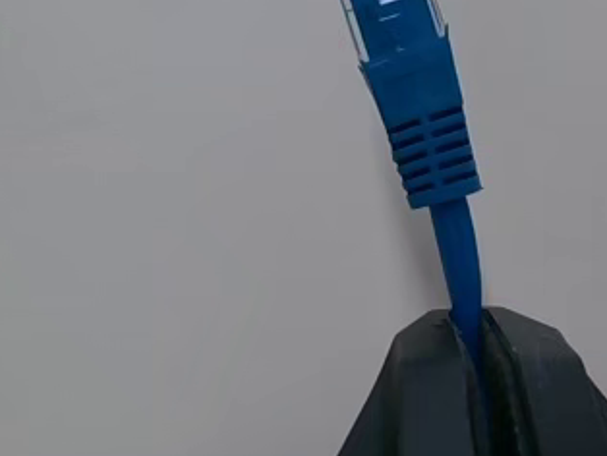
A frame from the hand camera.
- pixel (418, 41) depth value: 9.3 centimetres.
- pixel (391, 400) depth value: 7.5 centimetres.
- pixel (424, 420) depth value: 6.9 centimetres.
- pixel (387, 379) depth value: 8.0 centimetres.
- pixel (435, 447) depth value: 6.6 centimetres.
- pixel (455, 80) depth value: 9.3 centimetres.
